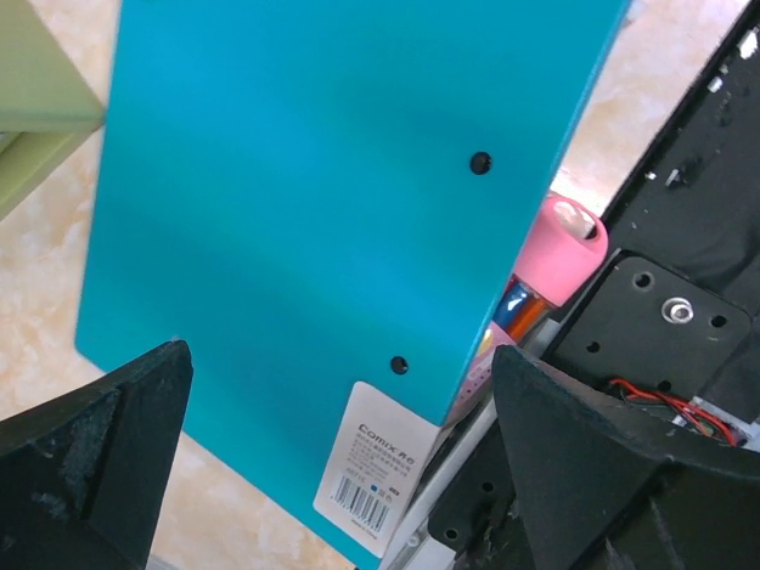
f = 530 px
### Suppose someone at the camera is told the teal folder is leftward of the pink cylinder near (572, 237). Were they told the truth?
yes

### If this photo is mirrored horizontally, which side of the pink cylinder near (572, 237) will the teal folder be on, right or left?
right

